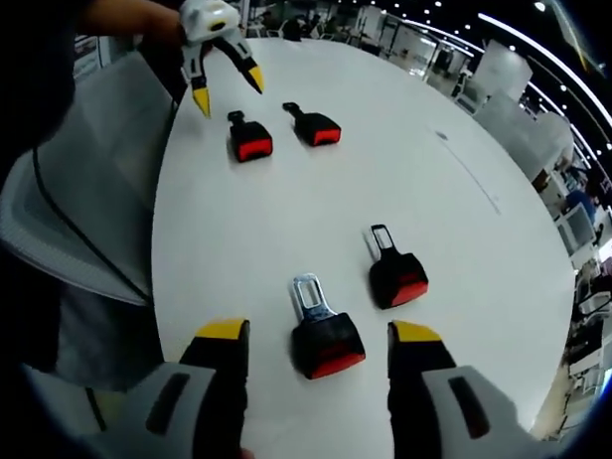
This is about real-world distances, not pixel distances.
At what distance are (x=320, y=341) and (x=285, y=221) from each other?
0.127 meters

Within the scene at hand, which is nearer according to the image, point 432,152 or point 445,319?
point 445,319

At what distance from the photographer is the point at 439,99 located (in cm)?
66.2

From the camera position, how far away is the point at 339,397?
13.3cm

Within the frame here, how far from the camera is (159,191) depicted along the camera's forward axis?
22.1cm

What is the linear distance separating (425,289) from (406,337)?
0.115 meters

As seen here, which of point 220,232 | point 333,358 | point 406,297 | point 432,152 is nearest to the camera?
point 333,358

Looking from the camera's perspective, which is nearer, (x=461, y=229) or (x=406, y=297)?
(x=406, y=297)

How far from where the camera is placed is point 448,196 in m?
0.284

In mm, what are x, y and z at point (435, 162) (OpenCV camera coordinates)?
(247, -129, 333)

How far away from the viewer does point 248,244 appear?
7.87 inches

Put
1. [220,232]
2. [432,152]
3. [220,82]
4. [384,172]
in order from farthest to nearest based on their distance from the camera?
[220,82], [432,152], [384,172], [220,232]

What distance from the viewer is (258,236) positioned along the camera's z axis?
20.6 centimetres

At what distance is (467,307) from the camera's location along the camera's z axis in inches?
7.34

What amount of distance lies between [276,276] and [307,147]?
19.6cm

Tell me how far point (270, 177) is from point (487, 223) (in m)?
0.370

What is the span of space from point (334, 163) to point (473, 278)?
251mm

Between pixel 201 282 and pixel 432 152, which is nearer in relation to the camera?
pixel 201 282

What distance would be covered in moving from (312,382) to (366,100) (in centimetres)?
55.6

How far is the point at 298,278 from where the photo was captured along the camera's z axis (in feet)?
0.612

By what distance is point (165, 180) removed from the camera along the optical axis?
0.231m

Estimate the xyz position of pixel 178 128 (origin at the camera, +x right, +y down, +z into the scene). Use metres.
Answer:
(-0.231, -0.183, 0.297)

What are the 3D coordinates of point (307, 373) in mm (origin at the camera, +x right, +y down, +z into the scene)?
(1, 109, 133)
